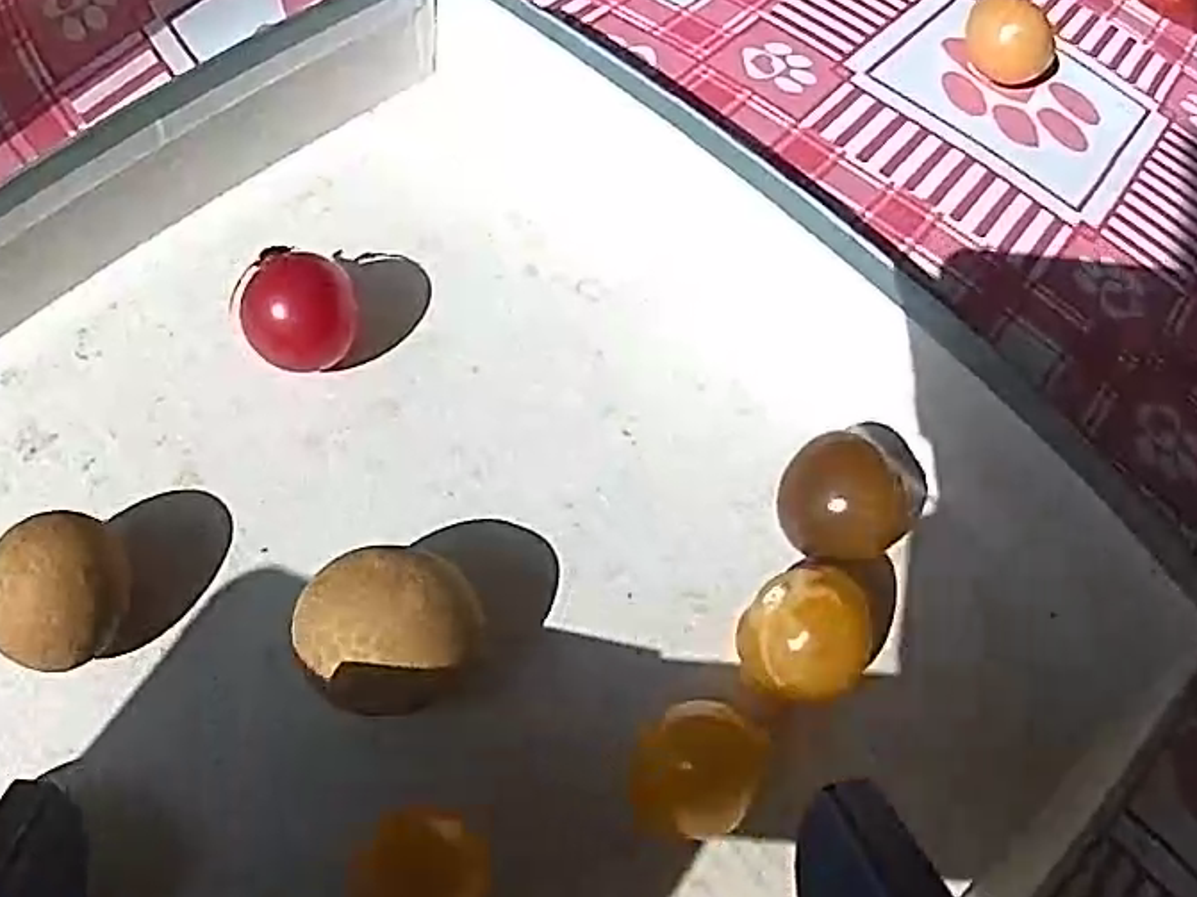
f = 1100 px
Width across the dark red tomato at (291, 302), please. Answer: 22 mm
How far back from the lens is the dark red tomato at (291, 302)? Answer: 192 mm
